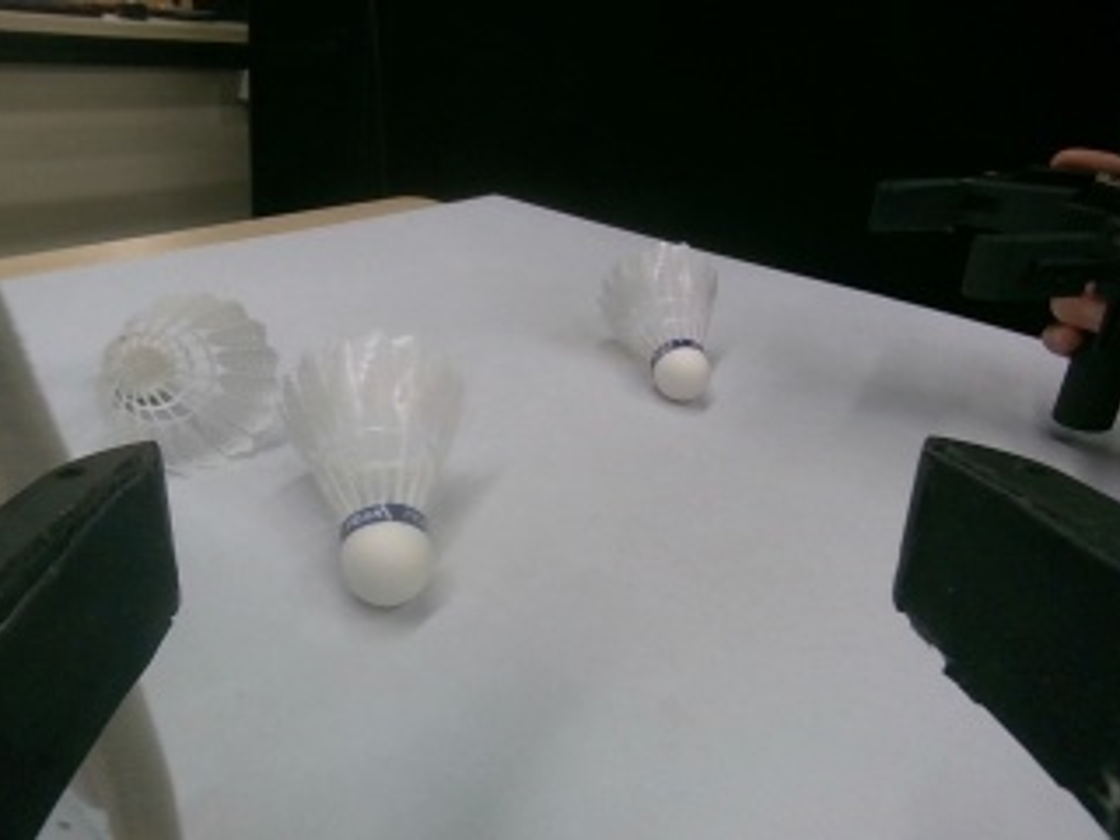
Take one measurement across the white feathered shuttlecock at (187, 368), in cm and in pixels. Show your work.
Physical size ≈ 6.0 cm
Edge pixels: (187, 295), (187, 463)
Apparent size = 463 − 295 = 168 px
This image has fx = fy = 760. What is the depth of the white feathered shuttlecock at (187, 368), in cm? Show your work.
Depth = focal length × physical size / apparent size = 760 × 6.0 / 168 = 27.1 cm
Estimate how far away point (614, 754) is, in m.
0.18
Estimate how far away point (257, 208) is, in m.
1.49
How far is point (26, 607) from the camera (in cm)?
6.0
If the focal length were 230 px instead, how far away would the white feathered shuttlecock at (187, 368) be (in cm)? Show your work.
Depth = focal length × physical size / apparent size = 230 × 6.0 / 168 = 8.2 cm
